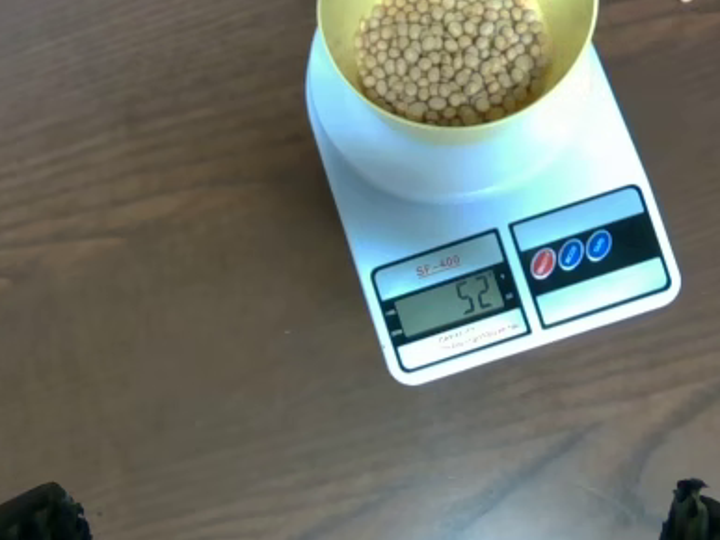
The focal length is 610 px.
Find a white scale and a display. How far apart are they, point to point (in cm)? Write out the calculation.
White scale: pixel (512, 250), depth ≈ 30.2 cm
Display: pixel (462, 298), depth ≈ 30.5 cm
Offset in the image plane ≈ 3.5 cm
Depth offset = 30.5 − 30.2 = 0.3 cm
Straight-line distance = √(offset in the image plane² + depth offset²) = √(3.5² + 0.3²) = 3.5 cm
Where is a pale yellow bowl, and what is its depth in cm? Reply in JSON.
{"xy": [566, 8], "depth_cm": 27.3}
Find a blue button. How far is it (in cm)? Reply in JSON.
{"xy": [600, 241], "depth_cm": 30.0}
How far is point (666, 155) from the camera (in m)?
0.323
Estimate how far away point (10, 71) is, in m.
0.369
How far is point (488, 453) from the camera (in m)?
0.310
